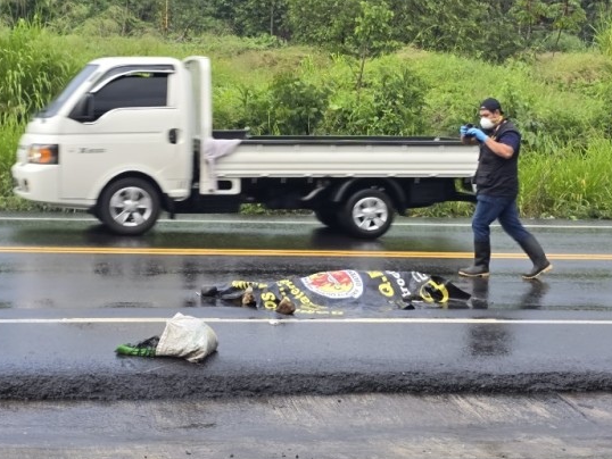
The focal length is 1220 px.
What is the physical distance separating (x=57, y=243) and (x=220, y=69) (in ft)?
47.6

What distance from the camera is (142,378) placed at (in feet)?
25.3

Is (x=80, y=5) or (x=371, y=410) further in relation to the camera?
(x=80, y=5)

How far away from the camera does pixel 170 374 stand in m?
7.80

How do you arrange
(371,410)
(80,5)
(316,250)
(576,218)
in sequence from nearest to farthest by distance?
1. (371,410)
2. (316,250)
3. (576,218)
4. (80,5)

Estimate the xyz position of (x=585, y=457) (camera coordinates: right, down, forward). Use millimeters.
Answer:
(1546, 1262, 6822)

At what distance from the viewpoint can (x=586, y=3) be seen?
43000 mm

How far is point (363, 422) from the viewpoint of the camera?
732cm

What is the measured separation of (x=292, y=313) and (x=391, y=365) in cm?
155

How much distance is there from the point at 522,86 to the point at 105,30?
418 inches

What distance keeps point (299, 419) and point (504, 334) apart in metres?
2.68

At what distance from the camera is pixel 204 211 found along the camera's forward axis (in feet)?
47.8

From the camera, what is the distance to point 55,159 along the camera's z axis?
1391cm

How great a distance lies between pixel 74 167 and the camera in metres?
13.9

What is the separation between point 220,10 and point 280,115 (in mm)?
19667

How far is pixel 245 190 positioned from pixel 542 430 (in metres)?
7.58

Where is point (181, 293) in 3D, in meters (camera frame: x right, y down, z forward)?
(-1.08, 0.56, 10.56)

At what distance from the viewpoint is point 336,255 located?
43.2 ft

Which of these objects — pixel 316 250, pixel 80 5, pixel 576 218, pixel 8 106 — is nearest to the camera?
pixel 316 250

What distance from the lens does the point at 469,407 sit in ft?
25.3

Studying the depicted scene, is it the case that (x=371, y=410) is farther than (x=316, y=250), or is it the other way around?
(x=316, y=250)

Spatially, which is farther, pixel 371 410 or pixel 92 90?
pixel 92 90

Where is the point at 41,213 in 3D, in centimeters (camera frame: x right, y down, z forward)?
(-363, -23, 1663)
